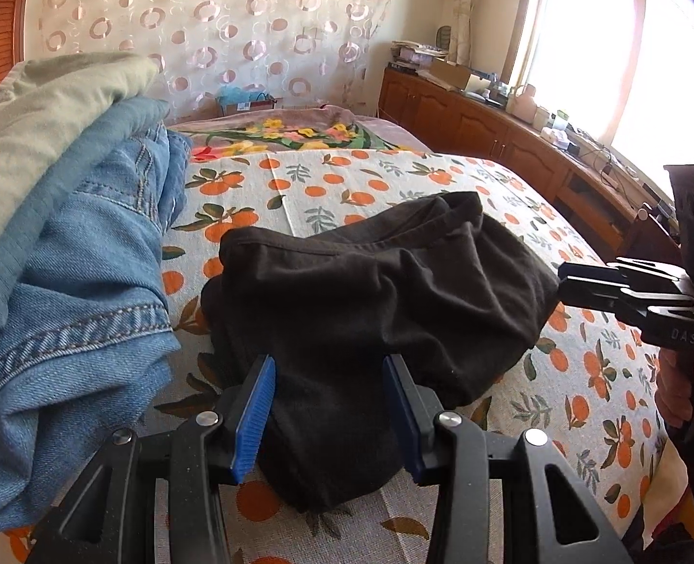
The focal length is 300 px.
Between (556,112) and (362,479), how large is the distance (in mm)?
1933

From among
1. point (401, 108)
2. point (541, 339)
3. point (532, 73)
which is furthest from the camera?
point (401, 108)

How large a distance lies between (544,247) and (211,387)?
33.8 centimetres

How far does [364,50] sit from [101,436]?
7.462 ft

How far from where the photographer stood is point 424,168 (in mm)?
340

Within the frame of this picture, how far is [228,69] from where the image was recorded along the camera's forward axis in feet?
4.569

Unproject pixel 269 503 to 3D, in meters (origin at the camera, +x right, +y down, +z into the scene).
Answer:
(-0.031, 0.093, 0.098)

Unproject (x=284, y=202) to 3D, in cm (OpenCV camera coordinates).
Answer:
(-5.1, -6.6, 23.7)

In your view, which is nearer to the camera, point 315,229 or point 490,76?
point 315,229

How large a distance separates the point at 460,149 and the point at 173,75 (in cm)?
174.9

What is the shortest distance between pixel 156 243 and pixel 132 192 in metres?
0.031

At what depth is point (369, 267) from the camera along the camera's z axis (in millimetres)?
134

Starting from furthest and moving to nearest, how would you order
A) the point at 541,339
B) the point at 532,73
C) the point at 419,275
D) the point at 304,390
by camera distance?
the point at 532,73 → the point at 541,339 → the point at 419,275 → the point at 304,390

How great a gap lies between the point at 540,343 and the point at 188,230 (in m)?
0.275

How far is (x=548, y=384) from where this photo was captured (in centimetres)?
16.2

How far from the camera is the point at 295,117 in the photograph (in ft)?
3.652

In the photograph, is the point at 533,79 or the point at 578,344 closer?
the point at 578,344

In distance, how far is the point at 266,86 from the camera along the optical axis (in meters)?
1.576

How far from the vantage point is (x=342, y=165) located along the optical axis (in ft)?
0.990

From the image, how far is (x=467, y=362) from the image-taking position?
13.1 cm

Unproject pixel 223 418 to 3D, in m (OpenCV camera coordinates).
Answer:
(-0.035, 0.039, 0.074)

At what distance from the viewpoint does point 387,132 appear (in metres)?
1.223

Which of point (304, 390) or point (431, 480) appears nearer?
point (431, 480)
